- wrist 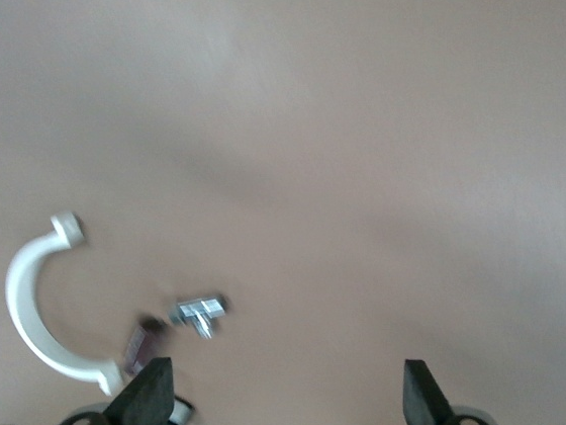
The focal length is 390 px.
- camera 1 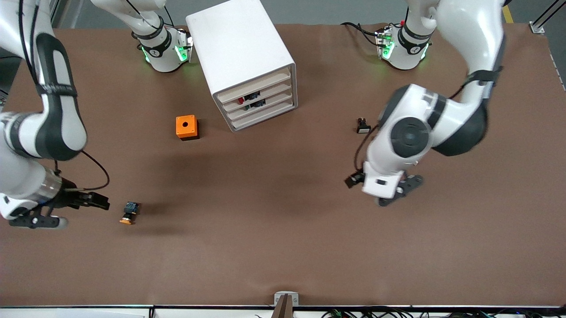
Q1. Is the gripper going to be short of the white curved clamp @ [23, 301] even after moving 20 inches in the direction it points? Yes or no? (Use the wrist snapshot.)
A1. No.

